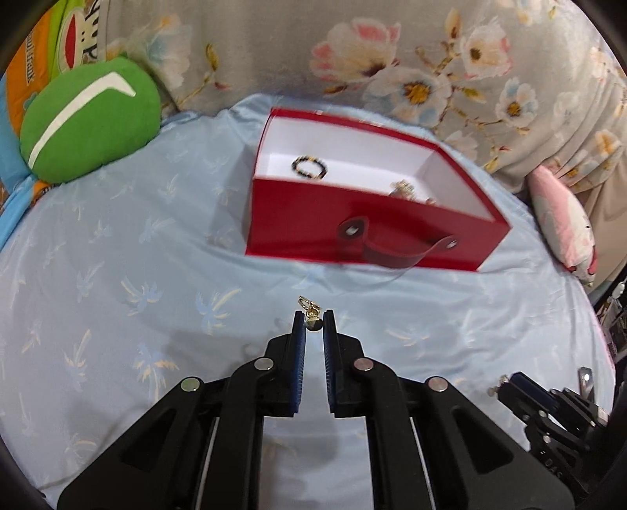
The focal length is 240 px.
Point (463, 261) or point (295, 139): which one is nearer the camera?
point (463, 261)

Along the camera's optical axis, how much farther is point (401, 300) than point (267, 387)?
172mm

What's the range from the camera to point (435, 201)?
410mm

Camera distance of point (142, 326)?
165mm

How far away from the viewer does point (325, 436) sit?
140mm

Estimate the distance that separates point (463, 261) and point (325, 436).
273mm

